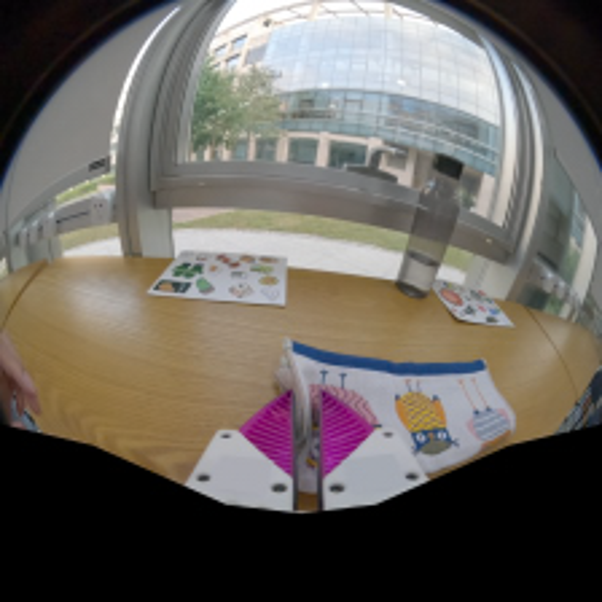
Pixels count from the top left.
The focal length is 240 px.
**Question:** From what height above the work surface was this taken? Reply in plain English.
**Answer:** The lens's height over the work surface is 19cm.

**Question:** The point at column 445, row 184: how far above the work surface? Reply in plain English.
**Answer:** The point at column 445, row 184 is 20cm above the work surface.

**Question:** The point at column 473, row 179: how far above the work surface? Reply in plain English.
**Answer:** Measured up from the work surface, the point at column 473, row 179 is at 25cm.

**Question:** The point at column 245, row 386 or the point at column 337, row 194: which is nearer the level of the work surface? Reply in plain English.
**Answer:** Of the point at column 245, row 386 and the point at column 337, row 194, the point at column 245, row 386 is lower.

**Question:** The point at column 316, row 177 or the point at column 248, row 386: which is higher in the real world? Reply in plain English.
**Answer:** Of the point at column 316, row 177 and the point at column 248, row 386, the point at column 316, row 177 is higher.

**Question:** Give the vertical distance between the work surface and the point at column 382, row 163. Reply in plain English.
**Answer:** Measured up from the work surface, the point at column 382, row 163 is at 21cm.

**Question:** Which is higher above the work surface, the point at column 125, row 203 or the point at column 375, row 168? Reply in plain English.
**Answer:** Of the point at column 125, row 203 and the point at column 375, row 168, the point at column 375, row 168 is higher.

